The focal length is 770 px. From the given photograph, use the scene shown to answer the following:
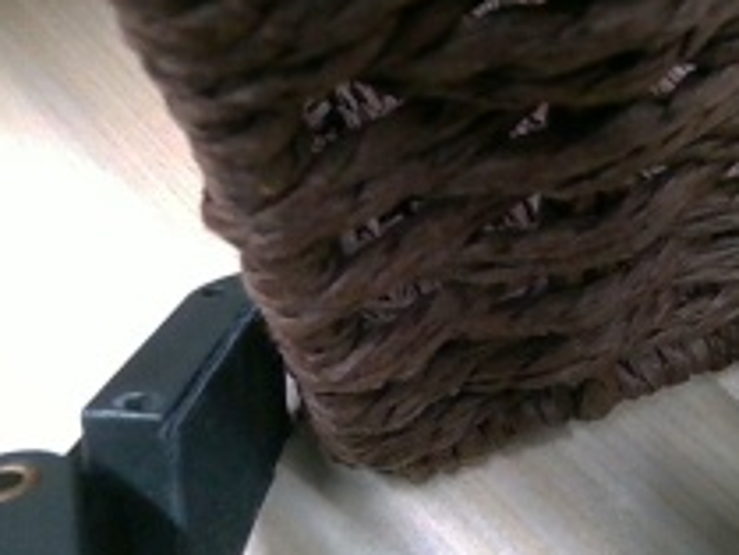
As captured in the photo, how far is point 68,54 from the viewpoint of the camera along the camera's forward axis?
0.470ft

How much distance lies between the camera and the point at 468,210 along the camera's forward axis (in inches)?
2.36

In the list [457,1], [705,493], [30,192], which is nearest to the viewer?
[457,1]

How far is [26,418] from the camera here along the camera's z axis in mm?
108

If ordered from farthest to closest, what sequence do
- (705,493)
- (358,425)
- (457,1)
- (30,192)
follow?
(30,192) → (705,493) → (358,425) → (457,1)

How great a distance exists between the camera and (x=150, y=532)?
0.065m

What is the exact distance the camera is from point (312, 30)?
0.045 meters

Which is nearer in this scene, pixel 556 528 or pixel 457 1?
pixel 457 1

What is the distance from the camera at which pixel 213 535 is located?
0.071 meters

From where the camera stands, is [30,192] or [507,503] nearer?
[507,503]

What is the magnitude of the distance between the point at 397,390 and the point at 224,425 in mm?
17

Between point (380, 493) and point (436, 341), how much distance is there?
3.7 centimetres

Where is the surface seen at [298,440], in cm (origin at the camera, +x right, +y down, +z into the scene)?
(-0.8, 1.9, 9.4)

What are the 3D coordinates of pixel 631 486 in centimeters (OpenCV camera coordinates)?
(3.5, 2.8, 9.9)

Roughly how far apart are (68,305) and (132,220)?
1.6cm

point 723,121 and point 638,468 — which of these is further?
point 638,468

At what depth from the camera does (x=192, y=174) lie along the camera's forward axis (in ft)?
0.418

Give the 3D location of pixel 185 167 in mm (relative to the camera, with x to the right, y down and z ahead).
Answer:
(-29, -18, 128)

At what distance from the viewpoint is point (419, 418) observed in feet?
0.268

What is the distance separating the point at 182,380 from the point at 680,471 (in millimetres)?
68

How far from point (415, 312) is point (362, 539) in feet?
0.140

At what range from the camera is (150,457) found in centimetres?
6.3
